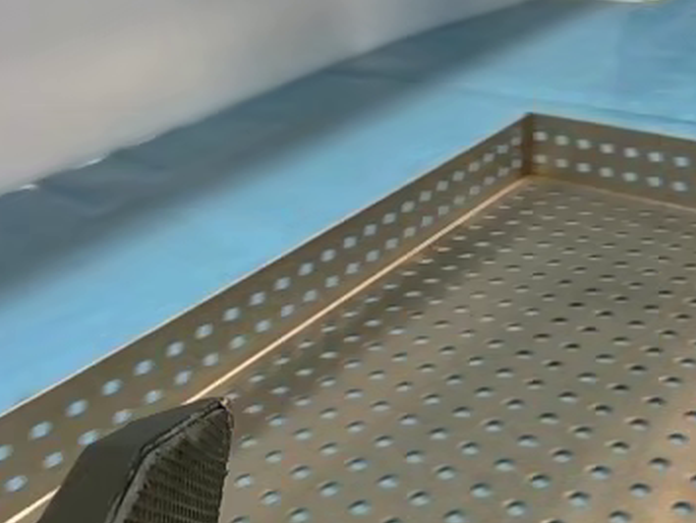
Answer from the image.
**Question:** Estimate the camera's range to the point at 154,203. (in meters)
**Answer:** 0.508

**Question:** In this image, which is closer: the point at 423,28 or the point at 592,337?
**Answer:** point at 592,337

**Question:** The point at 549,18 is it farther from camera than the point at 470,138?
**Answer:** Yes.

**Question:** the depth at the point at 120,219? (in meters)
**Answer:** 0.494

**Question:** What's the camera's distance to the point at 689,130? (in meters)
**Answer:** 0.506

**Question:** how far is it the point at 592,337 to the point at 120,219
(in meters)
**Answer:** 0.305

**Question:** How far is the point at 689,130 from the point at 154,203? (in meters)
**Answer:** 0.352

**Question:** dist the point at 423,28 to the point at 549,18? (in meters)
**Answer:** 0.129

